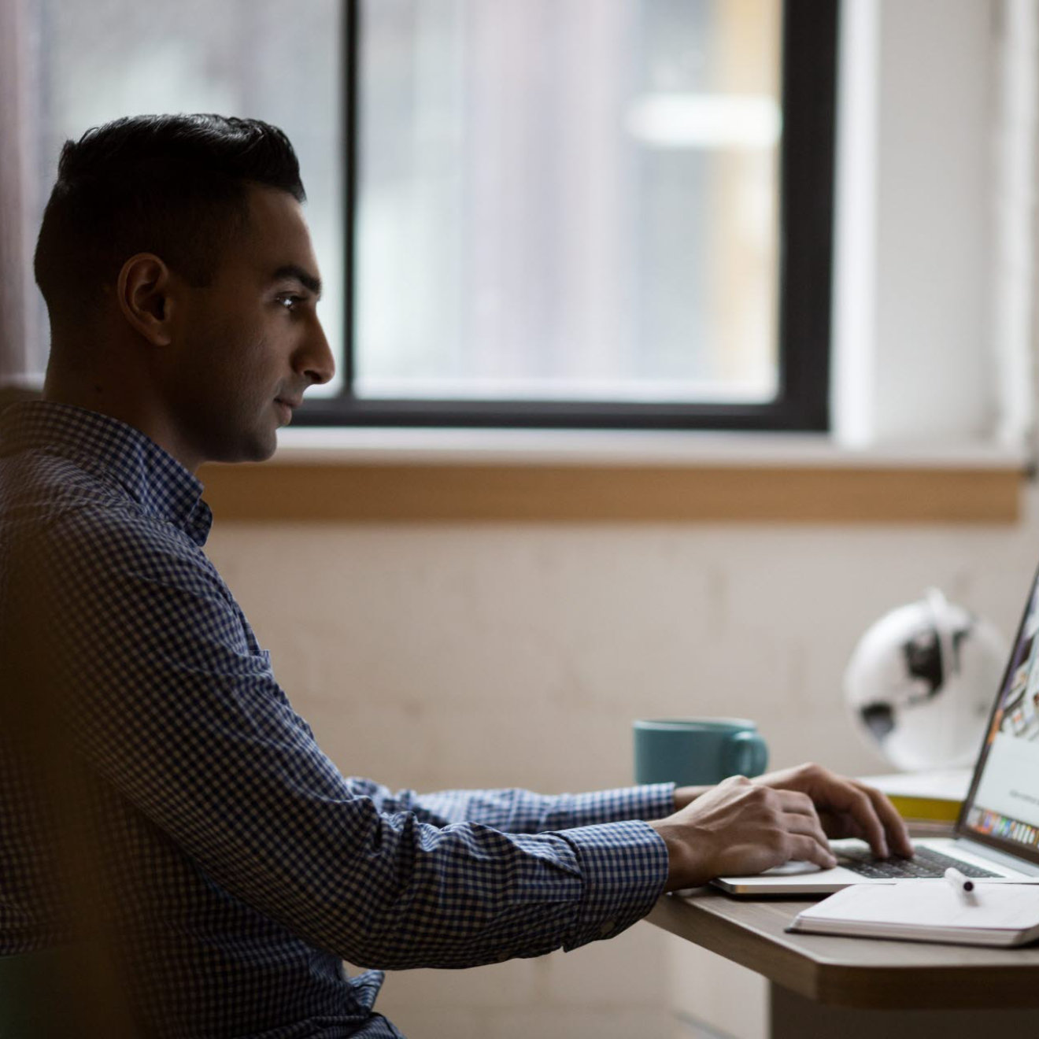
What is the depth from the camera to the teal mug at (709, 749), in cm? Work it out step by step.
Edges: (634, 754), (768, 751)
Actual size across the line of sight ~ 10.4 cm
Size in pixels = sqrt((768 - 634)**2 + (754 - 751)**2) = 134 px
Focal length ~ 3360 px
Depth = focal length * actual size / size in pixels = 3360 * 10.4 / 134 = 260.8 cm
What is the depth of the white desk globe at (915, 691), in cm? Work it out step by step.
Edges: (932, 588), (931, 771)
Actual size across the line of sight ~ 16.1 cm
Size in pixels = sqrt((932 - 931)**2 + (771 - 588)**2) = 183 px
Depth = focal length * actual size / size in pixels = 3360 * 16.1 / 183 = 295.6 cm
